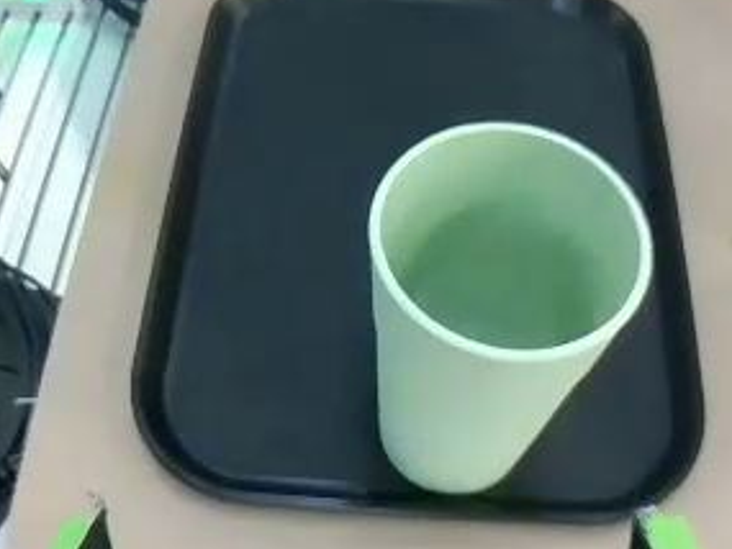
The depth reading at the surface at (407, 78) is 52.4 cm.
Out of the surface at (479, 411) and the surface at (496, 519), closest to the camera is the surface at (479, 411).
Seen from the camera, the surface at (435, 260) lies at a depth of 34.8 cm.
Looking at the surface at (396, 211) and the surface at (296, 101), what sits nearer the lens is the surface at (396, 211).
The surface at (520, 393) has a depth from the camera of 28.3 cm.
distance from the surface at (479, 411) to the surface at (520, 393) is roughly 2.4 cm
